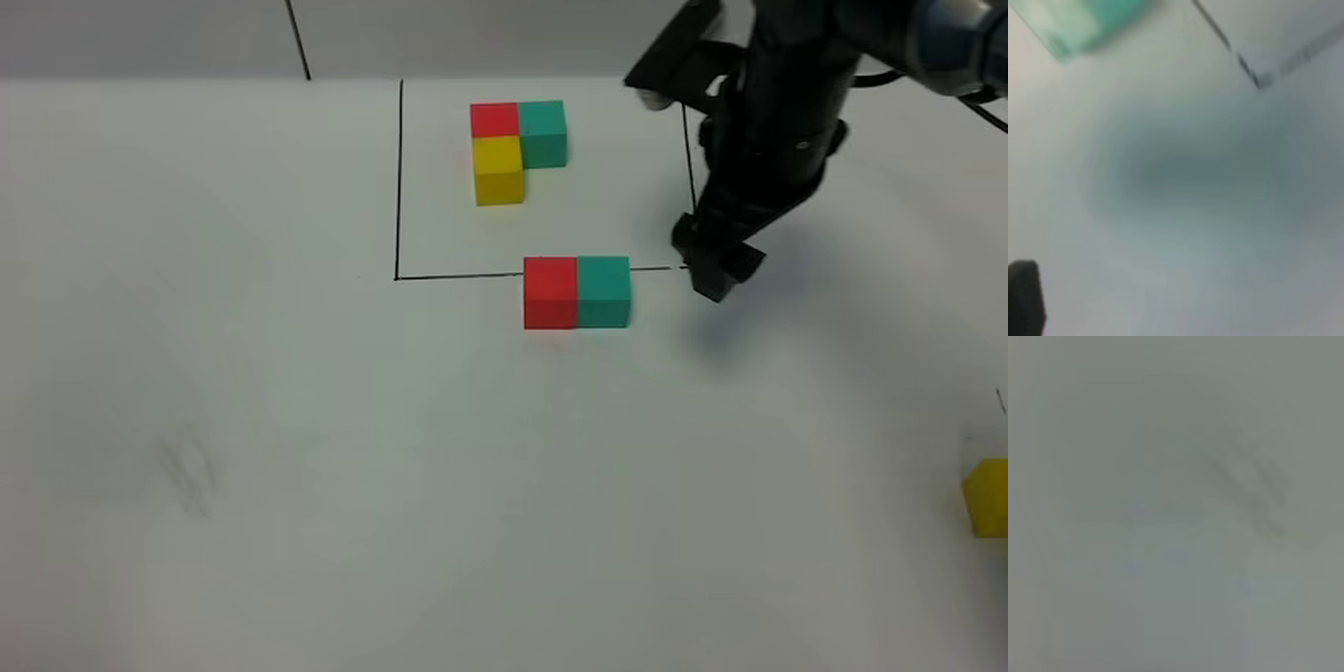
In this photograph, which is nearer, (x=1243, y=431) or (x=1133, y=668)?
(x=1133, y=668)

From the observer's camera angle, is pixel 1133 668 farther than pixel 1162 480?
No

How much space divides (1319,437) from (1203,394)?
8.3 centimetres

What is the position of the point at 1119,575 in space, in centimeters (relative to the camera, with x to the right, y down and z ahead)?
(-3.1, 3.9, 35.4)

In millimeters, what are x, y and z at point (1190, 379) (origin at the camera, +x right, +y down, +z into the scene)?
(10, -85, 422)

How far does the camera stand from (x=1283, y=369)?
1.397 ft

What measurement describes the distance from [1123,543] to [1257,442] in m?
0.107

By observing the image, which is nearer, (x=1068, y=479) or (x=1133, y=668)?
(x=1133, y=668)

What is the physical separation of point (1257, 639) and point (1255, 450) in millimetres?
121

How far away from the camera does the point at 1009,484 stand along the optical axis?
384 mm

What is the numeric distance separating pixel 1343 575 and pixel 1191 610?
8.8cm

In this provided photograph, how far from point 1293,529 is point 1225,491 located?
0.152ft

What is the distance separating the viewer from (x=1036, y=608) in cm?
34.6

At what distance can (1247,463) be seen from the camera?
0.388 metres

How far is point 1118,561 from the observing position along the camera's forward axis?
1.174 feet

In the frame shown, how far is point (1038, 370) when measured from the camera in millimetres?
427

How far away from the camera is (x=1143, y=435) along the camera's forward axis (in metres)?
0.400

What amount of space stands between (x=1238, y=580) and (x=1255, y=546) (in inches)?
0.92

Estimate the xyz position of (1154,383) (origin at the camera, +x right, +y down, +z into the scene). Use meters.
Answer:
(-0.015, -0.082, 0.420)

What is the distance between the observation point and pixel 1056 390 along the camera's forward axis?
0.418 m

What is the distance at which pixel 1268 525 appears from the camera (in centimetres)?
36.6
